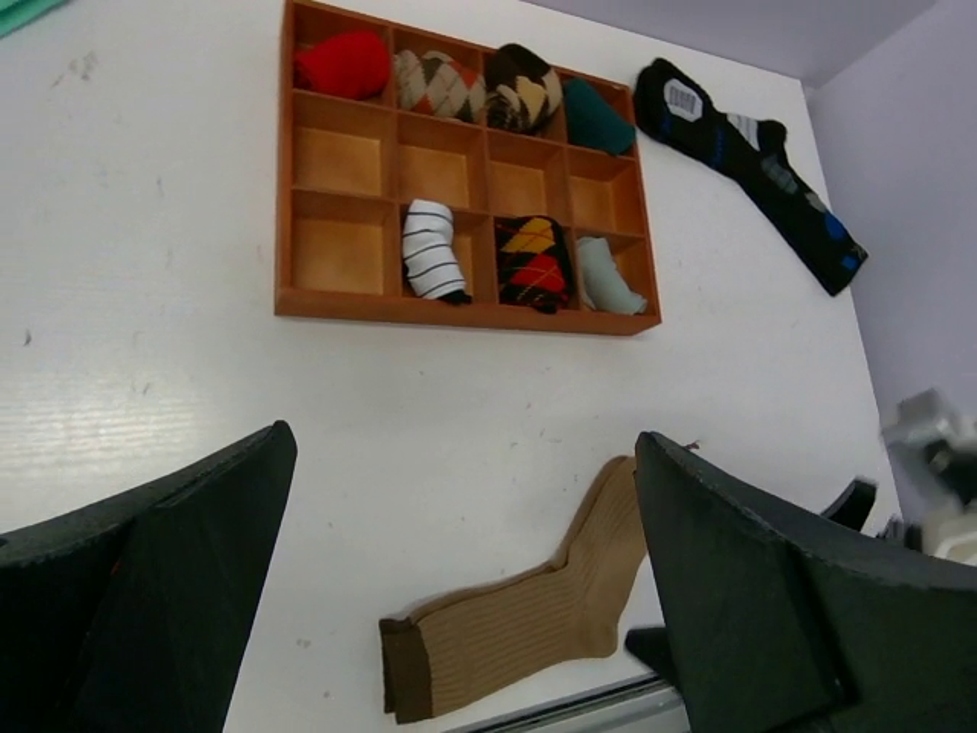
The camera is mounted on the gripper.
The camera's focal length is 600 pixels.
Q: What is the separation between the fingertips and the ribbed fabric near (486, 637)?
A: 379 mm
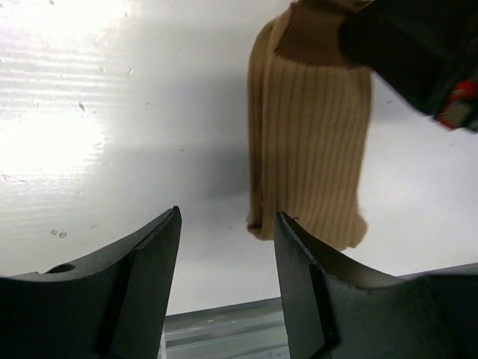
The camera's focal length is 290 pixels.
Q: What is the separation between the fingertips and the ribbed fabric near (309, 108)?
A: 86 mm
